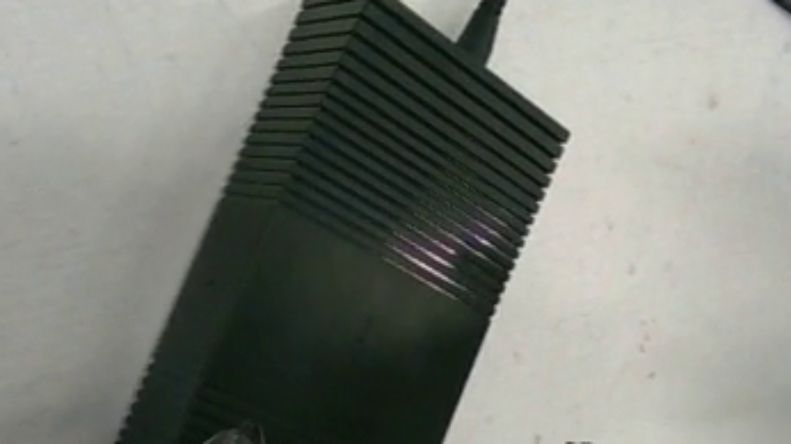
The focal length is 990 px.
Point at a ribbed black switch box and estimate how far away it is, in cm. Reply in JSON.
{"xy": [396, 159], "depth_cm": 21.2}
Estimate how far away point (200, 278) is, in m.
0.210
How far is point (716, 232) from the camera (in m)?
0.325
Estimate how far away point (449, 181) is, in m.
0.222
